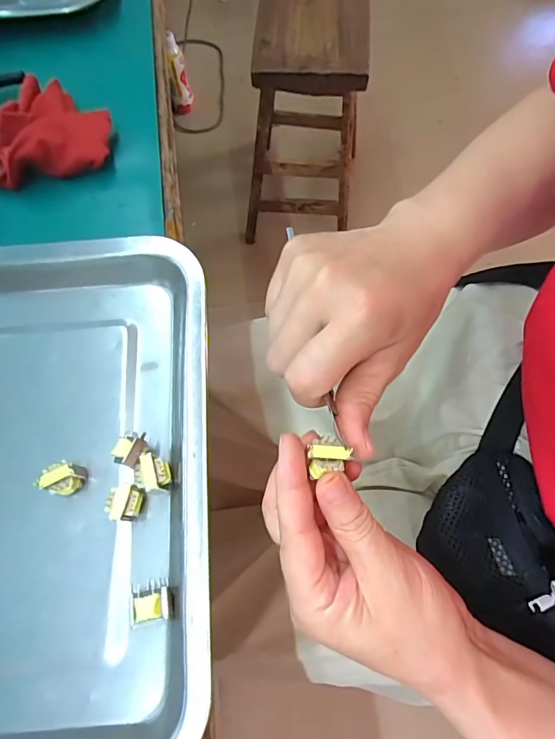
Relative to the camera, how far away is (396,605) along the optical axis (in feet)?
0.610

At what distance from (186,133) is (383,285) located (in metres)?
1.316

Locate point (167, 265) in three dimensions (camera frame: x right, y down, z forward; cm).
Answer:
(-7.0, -6.6, 28.3)

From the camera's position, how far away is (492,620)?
0.274 meters

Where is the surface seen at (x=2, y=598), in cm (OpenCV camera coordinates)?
(-14.8, 12.3, 22.8)

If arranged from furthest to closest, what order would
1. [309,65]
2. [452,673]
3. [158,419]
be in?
1. [309,65]
2. [158,419]
3. [452,673]

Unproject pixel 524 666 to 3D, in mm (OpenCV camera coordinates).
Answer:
(126, 151, 213)

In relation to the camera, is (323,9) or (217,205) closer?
(323,9)

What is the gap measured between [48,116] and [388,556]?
35.8cm

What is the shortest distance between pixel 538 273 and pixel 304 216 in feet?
2.675

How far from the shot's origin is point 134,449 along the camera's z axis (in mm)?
238

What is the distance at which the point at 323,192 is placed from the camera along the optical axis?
104.5cm

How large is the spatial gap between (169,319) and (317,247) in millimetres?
113

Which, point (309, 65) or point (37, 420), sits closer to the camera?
point (37, 420)

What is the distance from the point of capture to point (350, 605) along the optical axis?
19.2 cm

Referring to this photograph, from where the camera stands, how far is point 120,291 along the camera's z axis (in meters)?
0.290

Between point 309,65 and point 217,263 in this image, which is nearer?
point 309,65

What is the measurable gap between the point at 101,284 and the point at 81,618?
0.199 m

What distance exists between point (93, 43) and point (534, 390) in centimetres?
43.1

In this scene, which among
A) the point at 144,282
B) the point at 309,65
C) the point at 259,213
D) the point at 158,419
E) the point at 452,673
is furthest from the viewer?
the point at 259,213

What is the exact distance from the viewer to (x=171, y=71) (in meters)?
1.179

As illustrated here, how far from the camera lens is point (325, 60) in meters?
0.775

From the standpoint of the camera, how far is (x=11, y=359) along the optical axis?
10.86 inches
